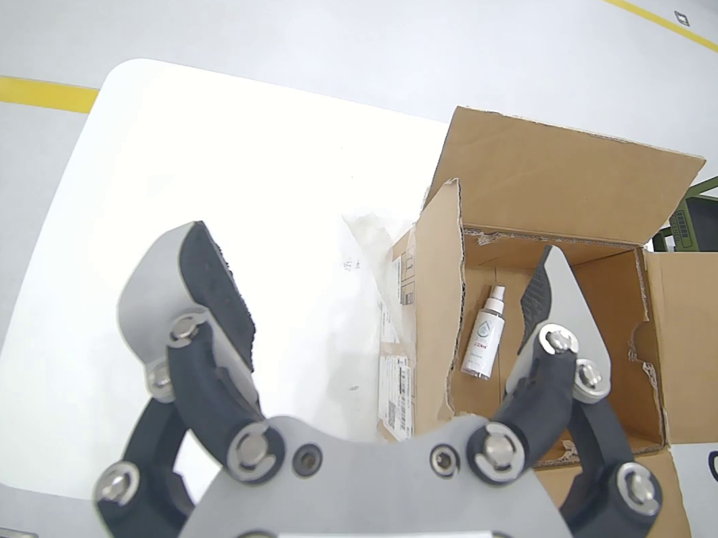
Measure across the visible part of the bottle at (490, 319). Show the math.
Physical size ≈ 13.8 cm
Edge pixels: (474, 375), (501, 285)
Size in the image = √((501 − 474)² + (375 − 285)²) = 94 px
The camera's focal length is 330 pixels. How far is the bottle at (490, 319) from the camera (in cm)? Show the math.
Depth = focal length × physical size / size in the image = 330 × 13.8 / 94 = 48.4 cm
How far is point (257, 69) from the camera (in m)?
1.24
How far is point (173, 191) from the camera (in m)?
0.45
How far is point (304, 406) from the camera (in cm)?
41.2
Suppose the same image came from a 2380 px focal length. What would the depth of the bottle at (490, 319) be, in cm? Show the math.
Depth = focal length × physical size / size in the image = 2380 × 13.8 / 94 = 349.4 cm
